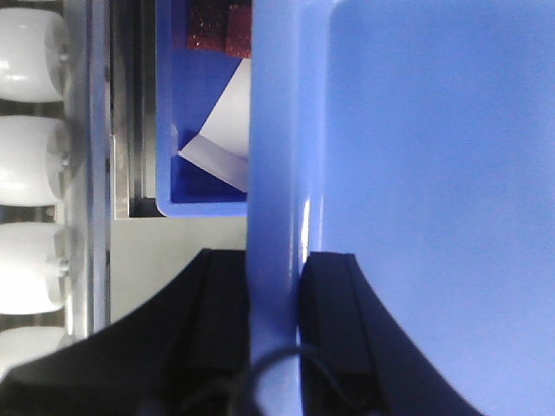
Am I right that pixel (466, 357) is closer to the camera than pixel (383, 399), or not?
no
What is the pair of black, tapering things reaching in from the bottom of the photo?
Gripper fingers
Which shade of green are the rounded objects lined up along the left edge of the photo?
They aren't green; they are white.
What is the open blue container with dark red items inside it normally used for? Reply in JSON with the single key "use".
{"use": "holding or storing items"}
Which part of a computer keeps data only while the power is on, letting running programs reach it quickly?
RAM
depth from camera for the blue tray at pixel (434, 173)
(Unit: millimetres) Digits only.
173
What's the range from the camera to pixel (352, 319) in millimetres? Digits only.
83
